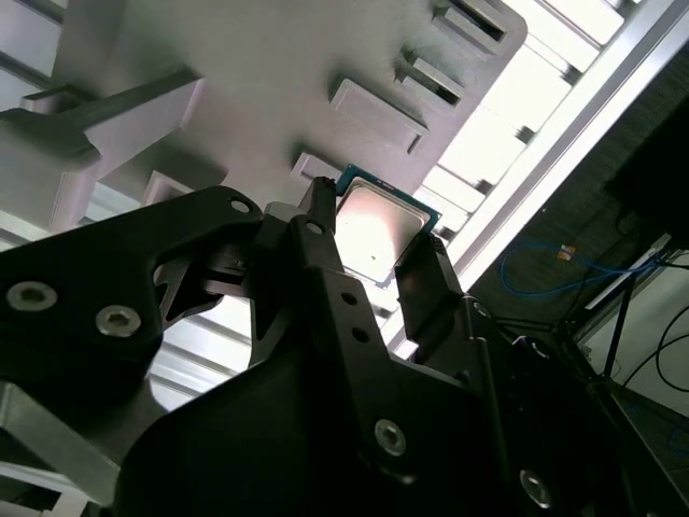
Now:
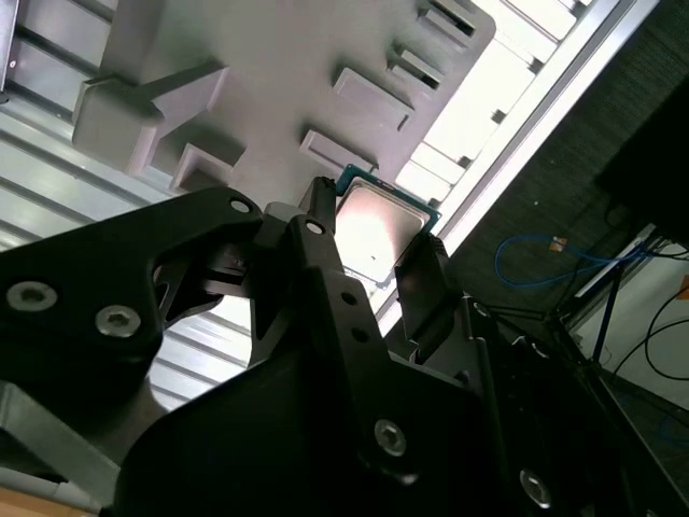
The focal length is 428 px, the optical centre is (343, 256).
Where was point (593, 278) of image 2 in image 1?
[604, 290]
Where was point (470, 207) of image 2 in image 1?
[490, 238]
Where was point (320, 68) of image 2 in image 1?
[315, 80]
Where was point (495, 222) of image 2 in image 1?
hidden
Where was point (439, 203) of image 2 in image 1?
[454, 233]
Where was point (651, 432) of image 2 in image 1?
[660, 444]
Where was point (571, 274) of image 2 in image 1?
[579, 283]
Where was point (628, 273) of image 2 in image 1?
[639, 283]
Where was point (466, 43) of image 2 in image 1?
[493, 49]
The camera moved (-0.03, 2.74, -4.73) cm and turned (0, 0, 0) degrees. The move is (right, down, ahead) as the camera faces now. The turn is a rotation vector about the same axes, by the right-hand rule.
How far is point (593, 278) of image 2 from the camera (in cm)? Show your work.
In image 1: (604, 290)
Lens distortion: small
With the camera's turn undone = (604, 290) rotated by (0, 0, 0) degrees = (604, 290)
Shift in y = 290 - 278 = 12 px
Pixels from centre = 290 - 256 = 34 px
Depth = (focal length * move down - pixels from centre * move ahead) / shift = (428 * 2.74 - 34 * (-4.73)) / 12 = (1172.72 - (-160.82)) / 12 = 1333.54 / 12 = 111.1 cm
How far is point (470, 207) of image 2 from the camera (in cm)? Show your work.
In image 1: (490, 238)
Lens distortion: small
With the camera's turn undone = (490, 238) rotated by (0, 0, 0) degrees = (490, 238)
Shift in y = 238 - 207 = 31 px
Pixels from centre = 238 - 256 = -18 px
Depth = (focal length * move down - pixels from centre * move ahead) / shift = (428 * 2.74 - (-18) * (-4.73)) / 31 = (1172.72 - 85.14) / 31 = 1087.58 / 31 = 35.1 cm
